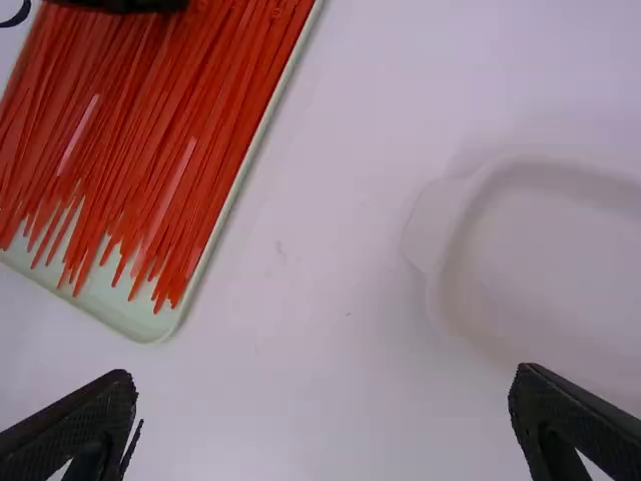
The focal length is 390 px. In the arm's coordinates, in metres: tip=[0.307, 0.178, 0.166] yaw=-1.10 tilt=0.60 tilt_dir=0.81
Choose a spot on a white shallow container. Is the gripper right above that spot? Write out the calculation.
White shallow container: pixel (546, 260)
Going straight down, the gripper lands at: (385, 319)
Error right in the picture ≈ 0.111 m
Error up in the picture ≈ 0.042 m
Picture right, in the arm's axes = (cos(yaw), sin(yaw)) = (cos(-1.10), sin(-1.10)) = (0.454, -0.891)
Picture up, in the arm's axes = (-sin(yaw), cos(yaw)) = (0.891, 0.454)
Move = error right × picture right + error up × picture up = 0.111 × (0.454, -0.891) + 0.042 × (0.891, 0.454) = (0.088, -0.080) m
Target = tip + move = (0.307, 0.178) + (0.088, -0.080) = (0.395, 0.098) m
Length of the move = √(0.088² + (-0.080)²) = 0.119 m
Lined up (within 0.02 m)? 0.119 ≥ 0.02, so no
